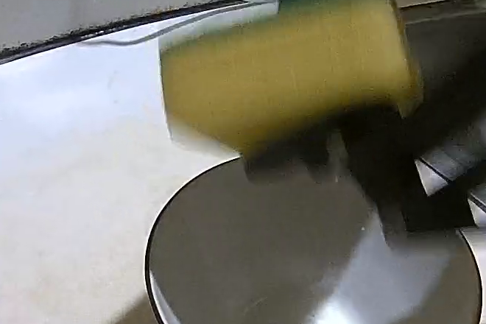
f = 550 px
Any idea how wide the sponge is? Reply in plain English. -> Side to side, the width of the sponge is about 3.2 centimetres.
